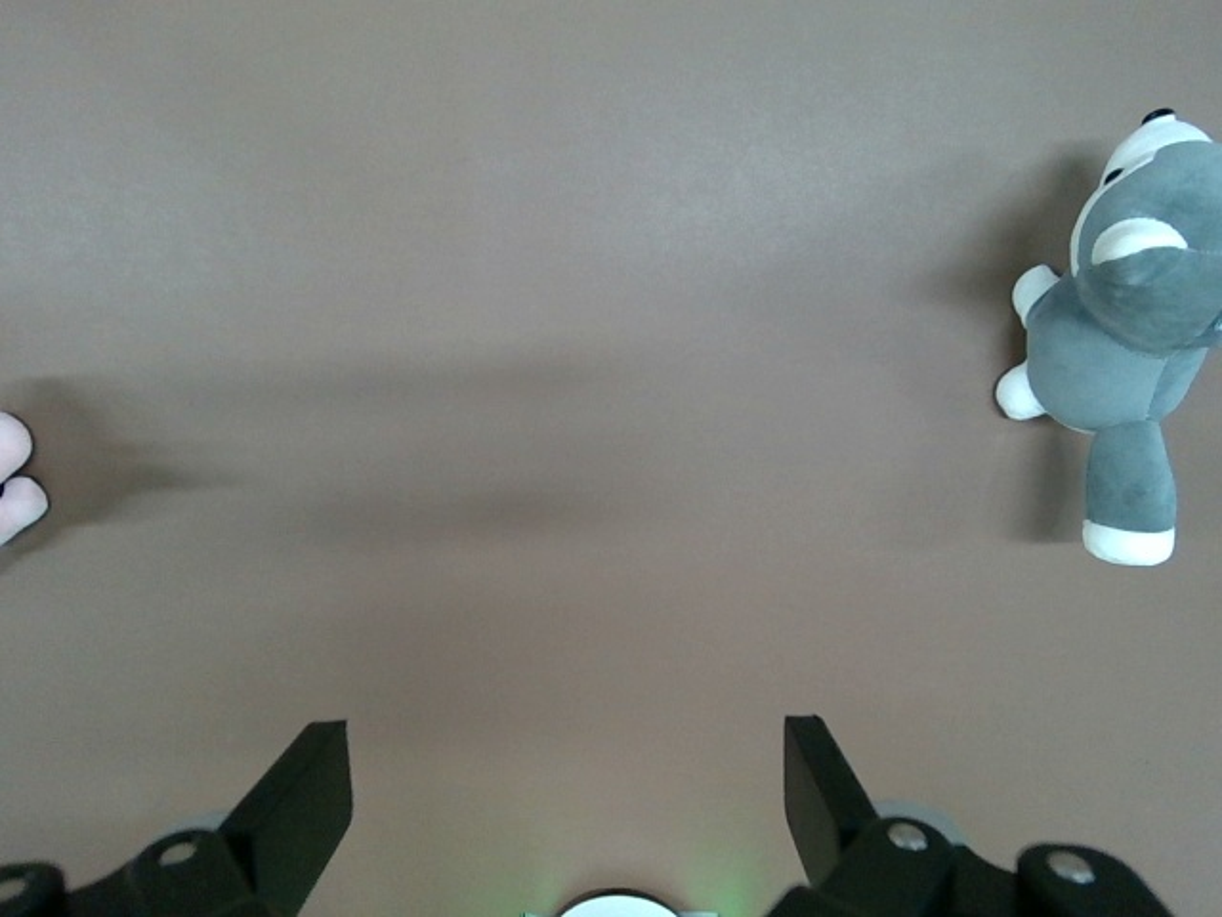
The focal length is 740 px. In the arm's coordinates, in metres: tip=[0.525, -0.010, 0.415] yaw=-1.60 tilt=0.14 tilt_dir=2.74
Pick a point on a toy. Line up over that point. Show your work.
Toy: at (1121, 333)
Going straight down, the gripper lands at: (622, 407)
Offset right in the picture ≈ 0.298 m
Offset up in the picture ≈ 0.065 m
Picture right, in the arm's axes = (cos(yaw), sin(yaw)) = (cos(-1.60), sin(-1.60)) = (-0.029, -1.000)
Picture up, in the arm's axes = (-sin(yaw), cos(yaw)) = (1.000, -0.029)
Move = offset right * picture right + offset up * picture up = 0.298 * (-0.029, -1.000) + 0.065 * (1.000, -0.029) = (0.056, -0.300) m
New position = tip + move = (0.525, -0.010) + (0.056, -0.300) = (0.581, -0.310) m
Length of the move = sqrt(0.056^2 + (-0.300)^2) = 0.305 m
Lined up to begin with (within 0.02 m)? 0.305 >= 0.02, so no
